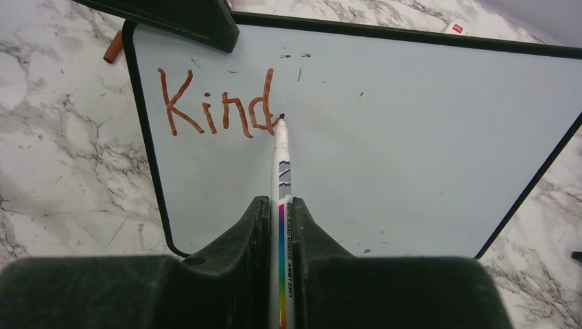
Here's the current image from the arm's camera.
**Question:** Estimate the distance that separates the brown cap at pixel column 113, row 48 and the spot at column 219, row 156. [mm]
**Answer:** 250 mm

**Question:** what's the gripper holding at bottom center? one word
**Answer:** Marker

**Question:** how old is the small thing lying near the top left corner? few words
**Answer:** Can't tell from the photo

**Question:** What depth would a depth sensor at the camera report for the white marker at pixel column 281, row 178, in mm?
**Answer:** 149 mm

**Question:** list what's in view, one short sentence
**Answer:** A black gripper holding a marker, a whiteboard with writing on it, a small brown cylinder and a small red and white object on a marbled surface.

**Question:** From the camera, how far is the brown cap at pixel column 113, row 48, in mm?
**Answer:** 348 mm

